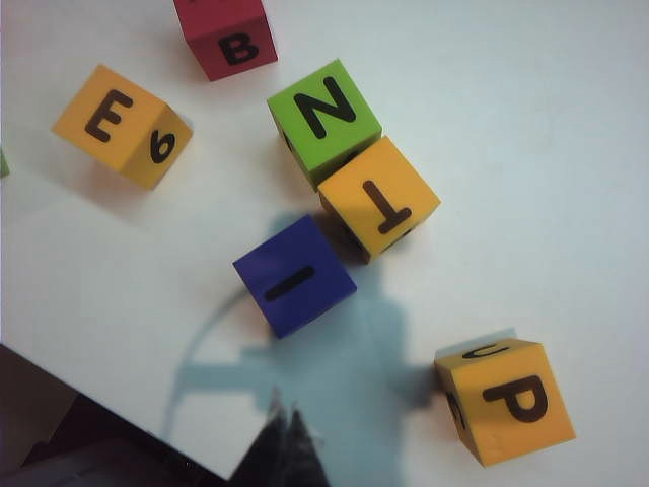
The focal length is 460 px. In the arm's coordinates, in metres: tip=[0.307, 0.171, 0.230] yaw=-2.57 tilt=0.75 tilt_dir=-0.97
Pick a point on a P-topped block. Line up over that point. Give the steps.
P-topped block: pixel (504, 403)
Going straight down, the gripper lands at: (329, 362)
Error right in the picture ~ 0.093 m
Error up in the picture ~ -0.016 m
Picture right, in the arm's axes = (cos(yaw), sin(yaw)) = (cos(-2.57), sin(-2.57)) = (-0.841, -0.541)
Picture up, in the arm's axes = (-sin(yaw), cos(yaw)) = (0.541, -0.841)
Move = error right * picture right + error up * picture up = 0.093 * (-0.841, -0.541) + (-0.016) * (0.541, -0.841) = (-0.087, -0.037) m
Goal = tip + move = (0.307, 0.171) + (-0.087, -0.037) = (0.220, 0.134) m
Distance to move = sqrt((-0.087)**2 + (-0.037)**2) = 0.095 m
Lined up already (within 0.02 m)? 0.095 >= 0.02, so no
